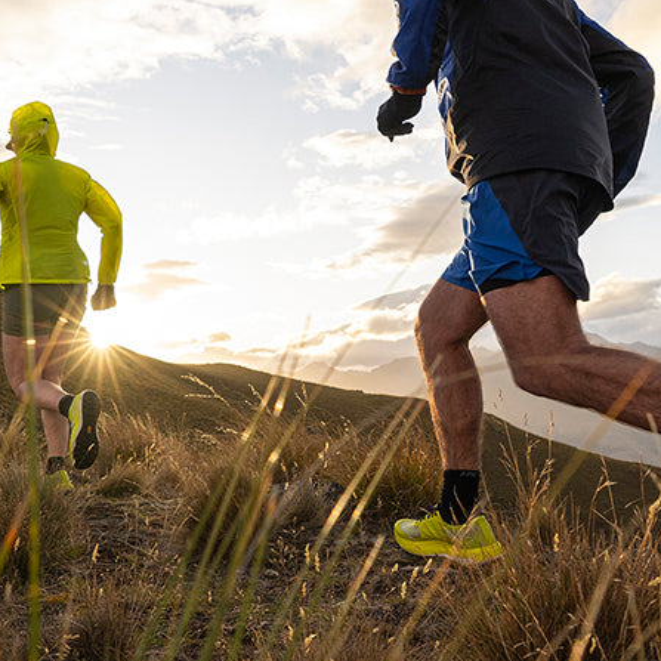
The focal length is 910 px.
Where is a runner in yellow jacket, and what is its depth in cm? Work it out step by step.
Location: (46, 274)
Opposite edges: (30, 104), (64, 482)
Size in pixels = √((64 - 30)² + (482 - 104)²) = 380 px
Physical size ≈ 148.8 cm
Distance = focal length × physical size / size in pixels = 910 × 148.8 / 380 = 356.3 cm
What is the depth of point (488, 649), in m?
1.406
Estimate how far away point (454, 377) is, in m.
2.092
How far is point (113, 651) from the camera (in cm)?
153.6
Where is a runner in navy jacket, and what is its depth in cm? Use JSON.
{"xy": [531, 224], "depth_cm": 177.2}
